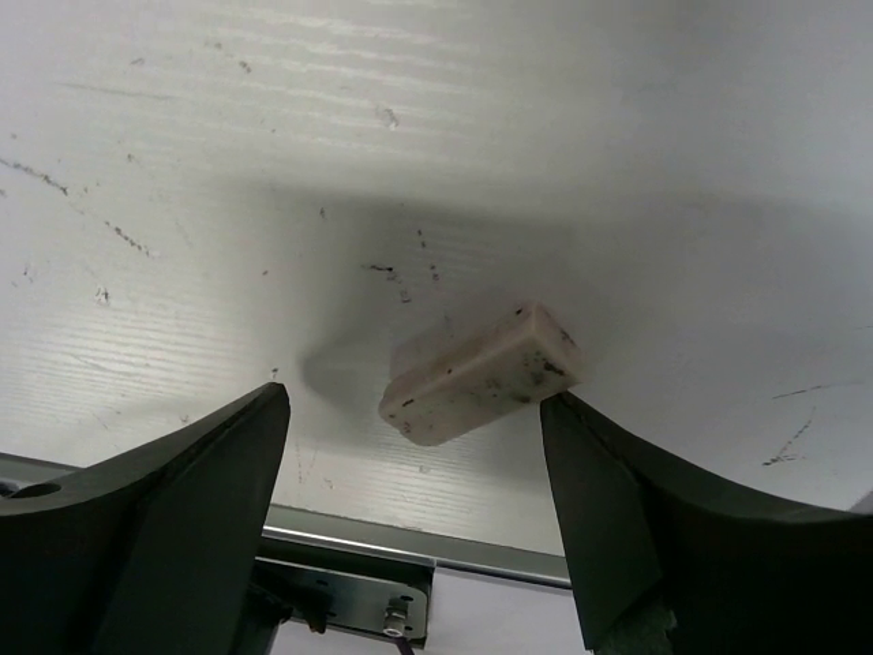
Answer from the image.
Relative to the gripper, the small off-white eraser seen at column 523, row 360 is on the right.
